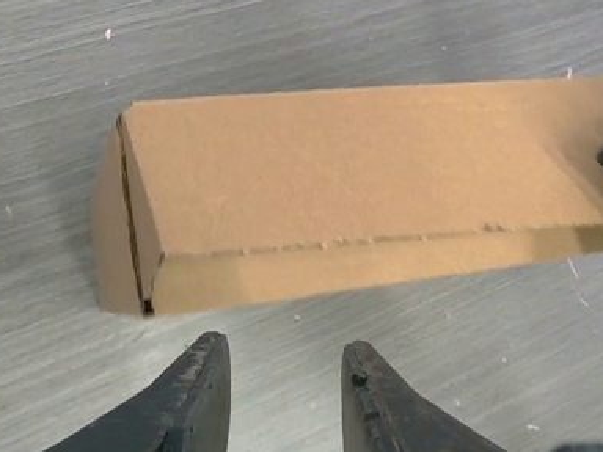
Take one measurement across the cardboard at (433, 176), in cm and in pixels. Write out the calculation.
True span ≈ 6.6 cm
Edge pixels: (427, 85), (441, 275)
Apparent span = sqrt((441 - 427)^2 + (275 - 85)^2) = 191 px
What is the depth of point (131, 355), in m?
0.37
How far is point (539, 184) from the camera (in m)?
0.22
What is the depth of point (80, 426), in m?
0.36
